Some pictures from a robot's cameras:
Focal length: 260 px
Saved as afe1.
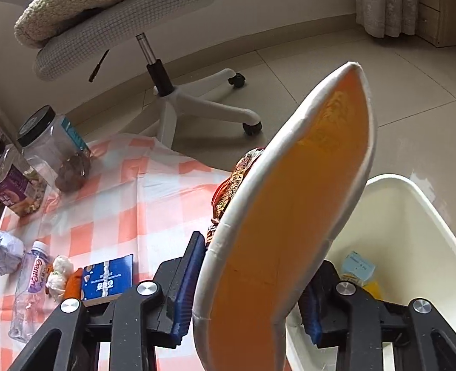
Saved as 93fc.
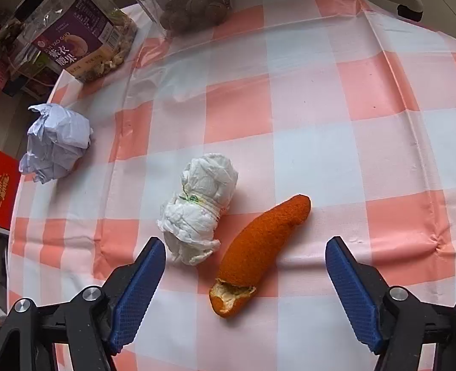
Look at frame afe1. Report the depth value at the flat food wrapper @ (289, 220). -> 7.2 centimetres
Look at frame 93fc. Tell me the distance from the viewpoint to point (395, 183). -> 13.4 centimetres
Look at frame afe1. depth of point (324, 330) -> 6.4 centimetres
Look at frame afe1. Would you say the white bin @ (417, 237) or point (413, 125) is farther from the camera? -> Point (413, 125)
